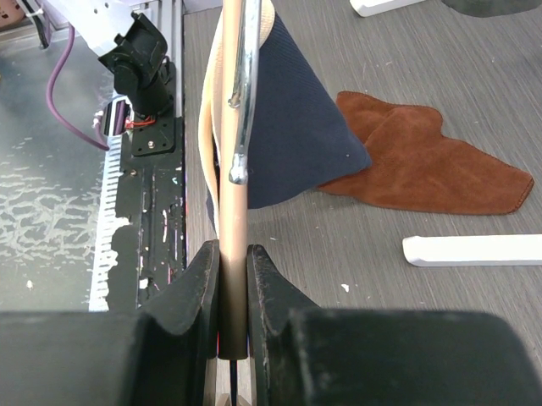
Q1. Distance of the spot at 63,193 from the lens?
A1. Approx. 21.3 in

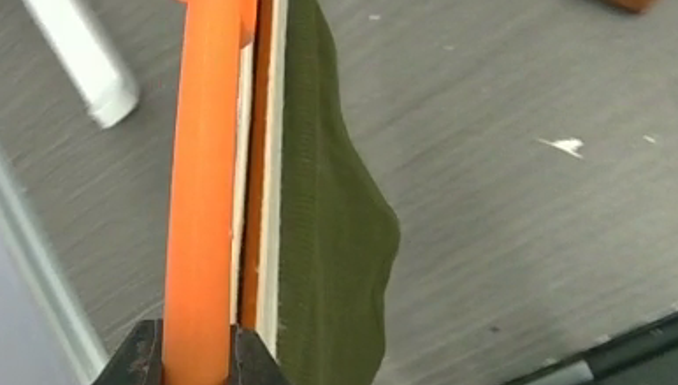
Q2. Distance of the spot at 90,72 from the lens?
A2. Approx. 18.9 in

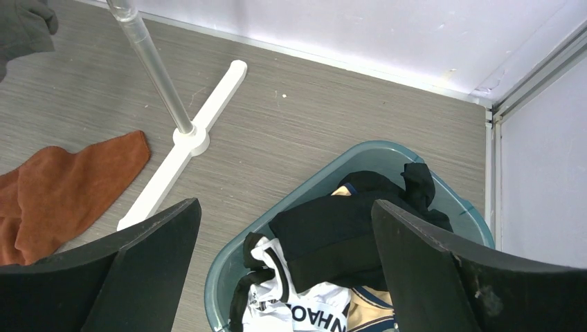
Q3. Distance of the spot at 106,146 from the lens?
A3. Approx. 20.3 in

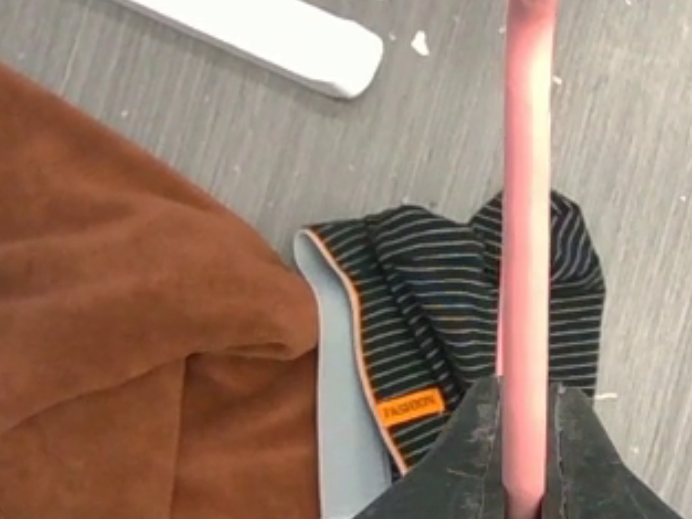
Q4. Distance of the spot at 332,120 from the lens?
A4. Approx. 17.0 in

